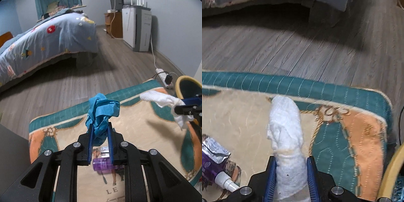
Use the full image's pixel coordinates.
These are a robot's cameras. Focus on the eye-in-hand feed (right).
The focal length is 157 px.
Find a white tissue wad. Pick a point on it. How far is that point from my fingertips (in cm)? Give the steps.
Where the fingertips would meet: pixel (292, 167), depth ≈ 12.9 cm
White tissue wad: pixel (287, 140), depth ≈ 12.0 cm
Forward = object depth − fingertip depth = 12.0 − 12.9 = -0.9 cm
Right of the fingertips ≈ -0.4 cm
Down from the fingertips ≈ -2.4 cm
Straight-line distance = √(forward² + right² + down²) = √((-0.9)² + (-0.4)² + (-2.4)²) = 2.6 cm
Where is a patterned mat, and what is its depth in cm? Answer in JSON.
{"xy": [367, 140], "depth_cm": 21.2}
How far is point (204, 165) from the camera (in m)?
0.209
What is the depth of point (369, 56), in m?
0.602
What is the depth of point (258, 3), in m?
0.709
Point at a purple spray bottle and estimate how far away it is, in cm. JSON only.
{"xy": [202, 161], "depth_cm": 21.3}
